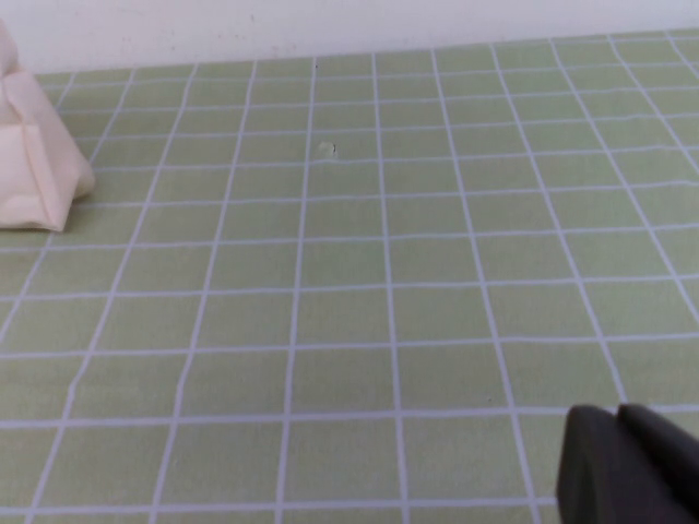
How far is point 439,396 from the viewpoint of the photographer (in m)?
0.304

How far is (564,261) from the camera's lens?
36.8 centimetres

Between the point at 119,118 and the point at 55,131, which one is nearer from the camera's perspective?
the point at 55,131

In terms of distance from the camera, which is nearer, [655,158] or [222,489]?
[222,489]

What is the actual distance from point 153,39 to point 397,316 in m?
0.363

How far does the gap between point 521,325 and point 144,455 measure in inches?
7.42

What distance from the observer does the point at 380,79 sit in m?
0.537

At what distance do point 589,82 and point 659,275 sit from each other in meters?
0.222

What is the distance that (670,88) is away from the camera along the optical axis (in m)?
0.506

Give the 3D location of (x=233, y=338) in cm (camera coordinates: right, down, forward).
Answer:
(-5.8, 3.2, 33.5)

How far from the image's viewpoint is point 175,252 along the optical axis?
0.386 m

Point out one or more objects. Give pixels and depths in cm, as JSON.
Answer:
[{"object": "pencil case", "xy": [38, 165], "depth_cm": 36.2}, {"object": "mat", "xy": [360, 306], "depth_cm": 34.8}]

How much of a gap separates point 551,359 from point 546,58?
1.076ft

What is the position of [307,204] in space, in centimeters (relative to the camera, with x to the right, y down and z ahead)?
(-2.5, -4.5, 41.5)

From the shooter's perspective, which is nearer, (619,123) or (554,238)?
(554,238)

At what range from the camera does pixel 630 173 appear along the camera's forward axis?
427 millimetres

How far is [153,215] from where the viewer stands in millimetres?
412

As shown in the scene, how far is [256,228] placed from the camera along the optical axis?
0.400m
